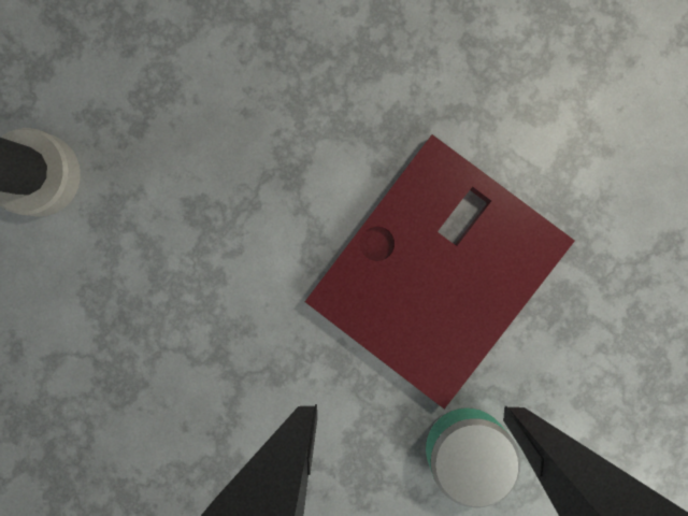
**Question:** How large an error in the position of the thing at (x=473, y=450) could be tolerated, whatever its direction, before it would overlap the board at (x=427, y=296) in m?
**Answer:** 0.009m.

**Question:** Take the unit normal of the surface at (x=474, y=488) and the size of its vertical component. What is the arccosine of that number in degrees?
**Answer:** 0°.

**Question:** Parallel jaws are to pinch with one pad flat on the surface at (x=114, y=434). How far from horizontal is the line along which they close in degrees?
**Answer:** 90°.

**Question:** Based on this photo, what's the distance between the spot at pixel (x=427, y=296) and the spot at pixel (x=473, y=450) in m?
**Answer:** 0.151m.

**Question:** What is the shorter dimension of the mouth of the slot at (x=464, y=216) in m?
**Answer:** 0.024m.

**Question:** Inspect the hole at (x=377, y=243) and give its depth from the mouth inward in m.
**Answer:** 0.007m.

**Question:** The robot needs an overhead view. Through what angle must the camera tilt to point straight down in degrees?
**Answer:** 2°.

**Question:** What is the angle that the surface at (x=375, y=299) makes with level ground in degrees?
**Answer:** 0°.

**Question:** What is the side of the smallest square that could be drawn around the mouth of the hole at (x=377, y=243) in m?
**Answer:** 0.035m.

